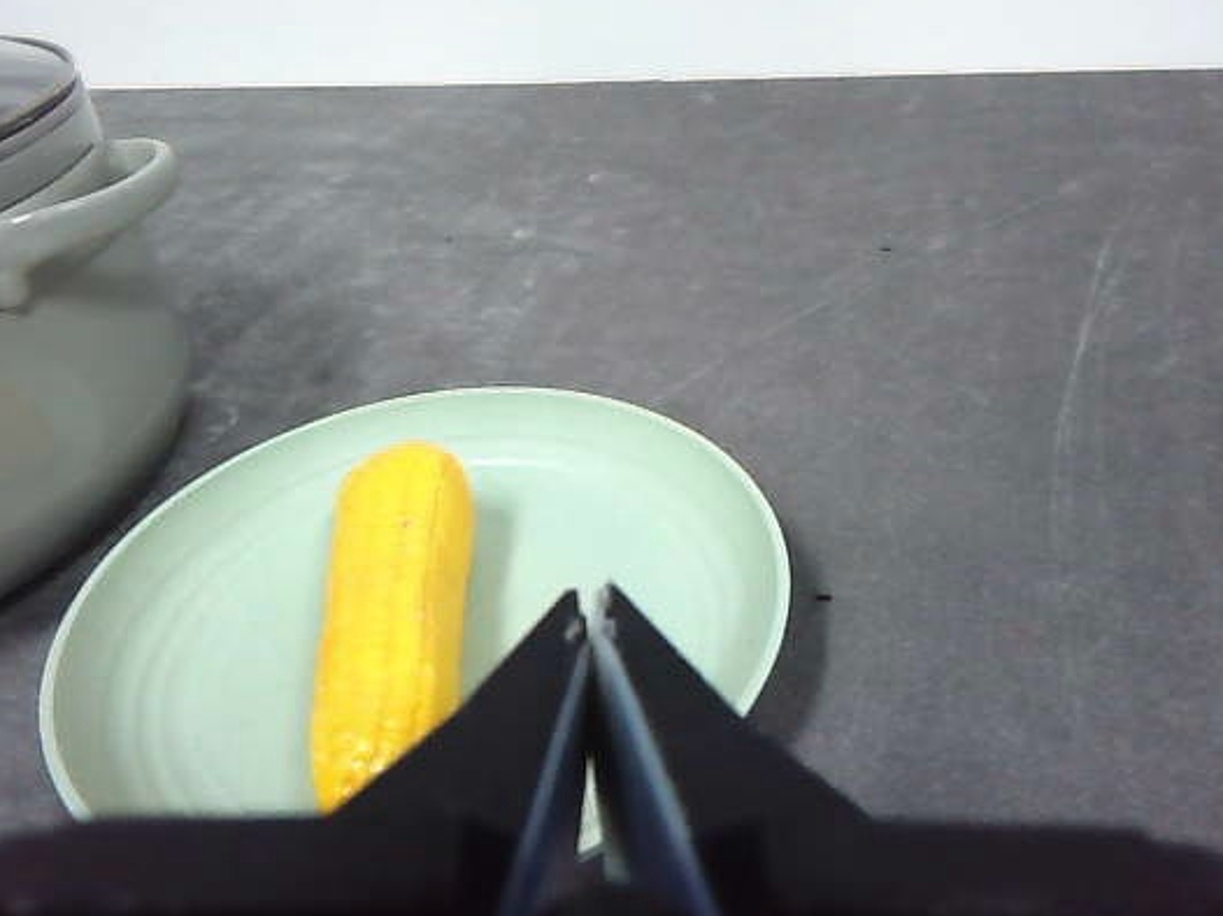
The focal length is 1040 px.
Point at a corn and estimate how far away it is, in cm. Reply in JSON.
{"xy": [401, 538], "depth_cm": 29.0}
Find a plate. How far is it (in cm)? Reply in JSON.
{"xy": [184, 647], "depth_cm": 30.7}
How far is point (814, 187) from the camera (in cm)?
57.9
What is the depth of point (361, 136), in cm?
74.1
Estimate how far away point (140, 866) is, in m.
0.054
